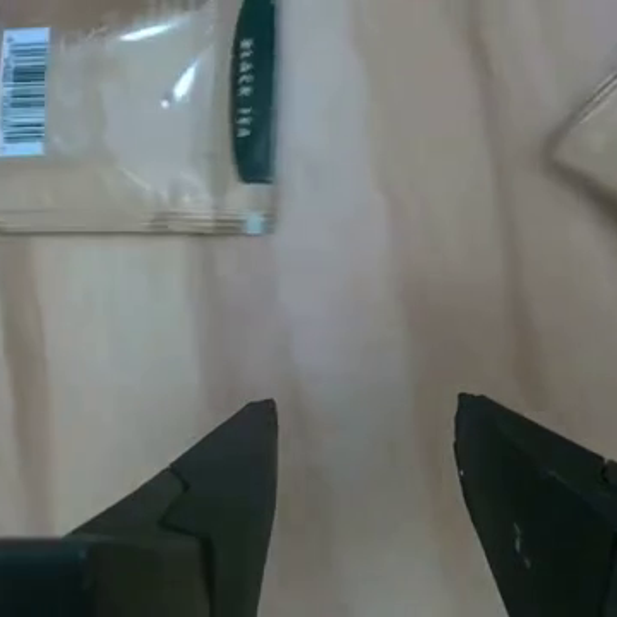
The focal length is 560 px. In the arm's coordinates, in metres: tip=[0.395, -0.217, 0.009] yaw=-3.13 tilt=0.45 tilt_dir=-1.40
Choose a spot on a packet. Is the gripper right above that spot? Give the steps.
Packet: pixel (124, 117)
Spot straight below the gripper: (360, 406)
Error right in the picture: about -0.054 m
Error up in the picture: about 0.067 m
Picture right, in the arm's axes = (cos(yaw), sin(yaw)) = (cos(-3.13), sin(-3.13)) = (-1.000, -0.012)
Picture up, in the arm's axes = (-sin(yaw), cos(yaw)) = (0.012, -1.000)
Move = error right * picture right + error up * picture up = -0.054 * (-1.000, -0.012) + 0.067 * (0.012, -1.000) = (0.055, -0.066) m
Target = tip + move = (0.395, -0.217) + (0.055, -0.066) = (0.450, -0.283) m
Distance to move = sqrt(0.055^2 + (-0.066)^2) = 0.086 m
Lined up (within 0.02 m)? 0.086 >= 0.02, so no
